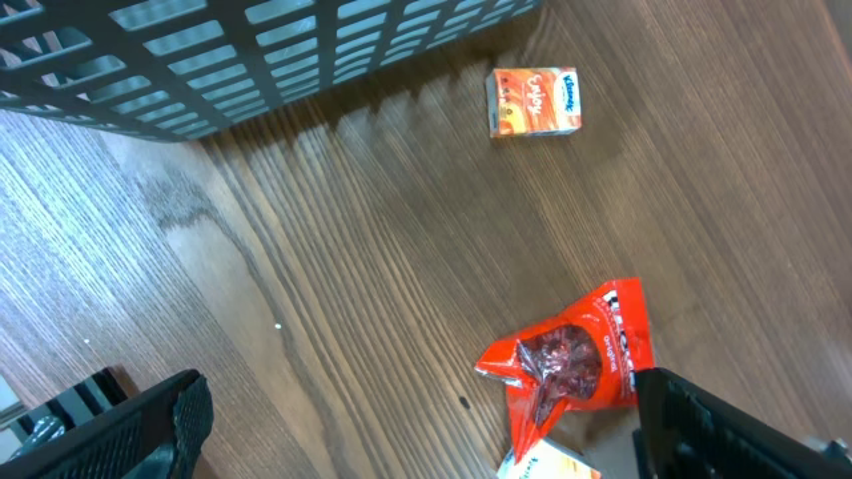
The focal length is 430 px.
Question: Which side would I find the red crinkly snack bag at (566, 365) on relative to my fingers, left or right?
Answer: right

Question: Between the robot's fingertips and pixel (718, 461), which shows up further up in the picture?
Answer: the robot's fingertips

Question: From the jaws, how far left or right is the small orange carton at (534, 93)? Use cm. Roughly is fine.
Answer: 9 cm right

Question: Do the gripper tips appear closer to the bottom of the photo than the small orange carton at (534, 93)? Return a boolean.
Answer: true

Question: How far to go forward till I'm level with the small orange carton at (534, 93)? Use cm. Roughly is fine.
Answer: 30 cm

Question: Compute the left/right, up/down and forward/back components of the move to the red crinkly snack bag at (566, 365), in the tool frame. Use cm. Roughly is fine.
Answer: 11 cm right, 16 cm down and 19 cm forward

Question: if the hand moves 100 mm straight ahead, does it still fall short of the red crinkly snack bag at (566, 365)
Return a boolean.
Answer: true

